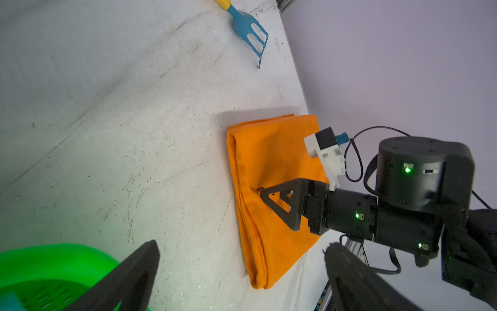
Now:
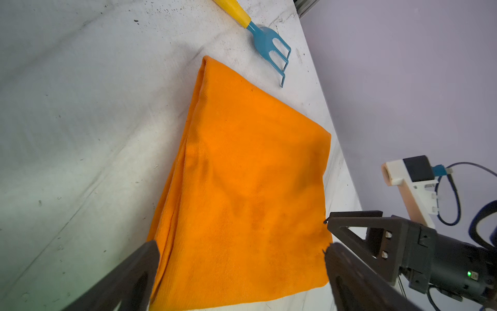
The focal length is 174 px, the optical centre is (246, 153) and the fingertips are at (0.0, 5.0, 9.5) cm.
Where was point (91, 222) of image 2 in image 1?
[77, 150]
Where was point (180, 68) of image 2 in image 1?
[164, 36]
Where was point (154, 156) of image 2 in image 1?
[136, 106]
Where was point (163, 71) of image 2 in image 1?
[148, 35]
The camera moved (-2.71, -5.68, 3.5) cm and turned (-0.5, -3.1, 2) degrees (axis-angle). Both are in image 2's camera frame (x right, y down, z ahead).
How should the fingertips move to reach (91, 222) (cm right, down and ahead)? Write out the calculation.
Match in image 1: (77, 150)
Lens distortion: small
Without the rotation = (77, 150) rotated by (0.5, 3.1, -2) degrees = (94, 154)
Disparity in y = 154 - 222 = -68 px
Pixels from centre = 154 - 153 = 1 px
Depth = (focal length * move down - pixels from centre * move ahead) / disparity = (174 * (-5.68) - 1 * 3.5) / (-68) = (-988.32 - 3.5) / (-68) = -991.82 / (-68) = 14.6 cm
Right of the camera ~ -13.0 cm
Down from the camera ~ 5.5 cm
Offset = (right, down, depth) - fingertips = (-13.0, 5.5, 14.6) - (0.0, 5.0, 9.5) = (-13.0, 0.5, 5.1) cm
Between the fingers? no
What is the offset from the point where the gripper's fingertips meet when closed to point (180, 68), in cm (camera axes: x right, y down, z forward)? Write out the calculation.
Match in image 1: (164, 36)
Lens distortion: small, but non-square pixels can throw off triangulation
Depth by eye ~ 22.3 cm
Right of the camera ~ -8.4 cm
Down from the camera ~ -10.2 cm
Offset = (right, down, depth) - fingertips = (-8.4, -10.2, 22.3) - (0.0, 5.0, 9.5) = (-8.4, -15.2, 12.8) cm
Between the fingers? no
